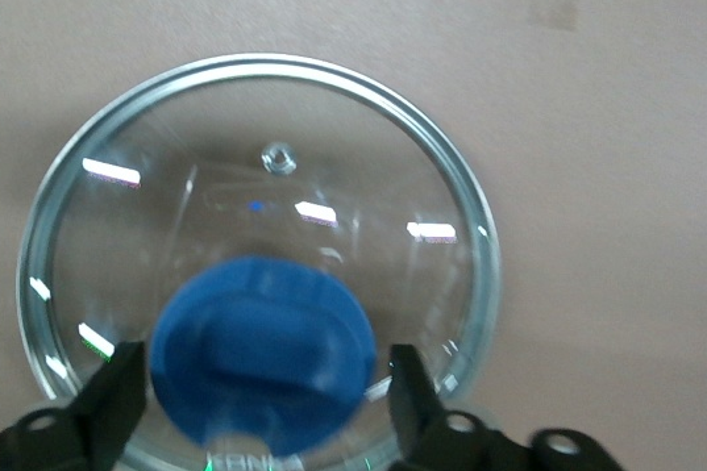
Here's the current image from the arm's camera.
gripper axis vs the lid at column 260, row 216: inside 2 centimeters? Answer yes or no. no
if the hand moves 5 centimeters straight ahead, does it still fall short of the lid at column 260, row 216
Answer yes or no. no
